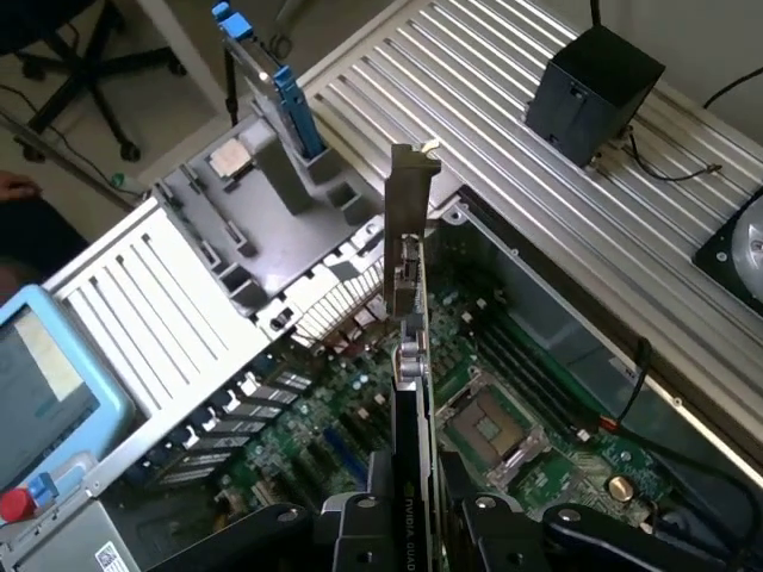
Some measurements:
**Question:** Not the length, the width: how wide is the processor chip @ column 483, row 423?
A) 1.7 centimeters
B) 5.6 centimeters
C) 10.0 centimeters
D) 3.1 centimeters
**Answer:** B) 5.6 centimeters

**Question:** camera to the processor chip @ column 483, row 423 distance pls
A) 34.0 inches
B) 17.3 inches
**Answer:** B) 17.3 inches

